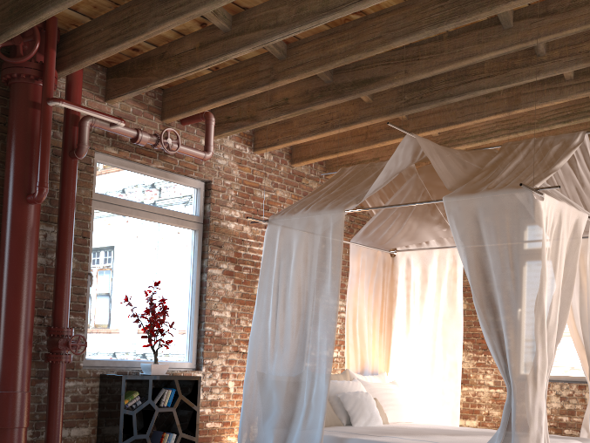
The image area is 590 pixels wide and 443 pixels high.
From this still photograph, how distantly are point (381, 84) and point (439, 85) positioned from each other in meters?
0.63

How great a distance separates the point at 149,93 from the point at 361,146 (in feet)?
6.94

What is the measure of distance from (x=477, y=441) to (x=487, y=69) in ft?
9.84

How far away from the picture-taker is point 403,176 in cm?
652

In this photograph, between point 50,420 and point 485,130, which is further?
point 485,130

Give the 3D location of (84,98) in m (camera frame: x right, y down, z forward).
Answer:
(-1.70, -0.97, 6.49)

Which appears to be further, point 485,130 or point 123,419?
point 485,130

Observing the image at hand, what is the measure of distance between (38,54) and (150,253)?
1.92m

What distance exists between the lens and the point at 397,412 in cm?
666

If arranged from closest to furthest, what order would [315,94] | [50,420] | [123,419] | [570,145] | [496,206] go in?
1. [496,206]
2. [570,145]
3. [50,420]
4. [123,419]
5. [315,94]

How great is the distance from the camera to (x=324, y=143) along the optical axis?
8.11m

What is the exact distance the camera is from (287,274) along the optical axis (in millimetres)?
5798

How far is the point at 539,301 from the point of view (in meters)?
4.56

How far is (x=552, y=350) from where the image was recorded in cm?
468

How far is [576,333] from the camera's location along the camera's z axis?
604 cm

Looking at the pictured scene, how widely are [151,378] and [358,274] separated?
2.05 metres

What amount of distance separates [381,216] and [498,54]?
68.3 inches

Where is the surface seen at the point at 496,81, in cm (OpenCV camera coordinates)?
(160, -111, 625)

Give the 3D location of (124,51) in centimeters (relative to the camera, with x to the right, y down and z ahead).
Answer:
(-135, -132, 636)

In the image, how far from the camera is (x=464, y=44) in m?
5.81

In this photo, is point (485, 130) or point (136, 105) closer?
point (136, 105)

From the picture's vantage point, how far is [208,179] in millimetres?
7445

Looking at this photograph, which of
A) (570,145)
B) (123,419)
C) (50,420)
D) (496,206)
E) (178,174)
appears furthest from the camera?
(178,174)
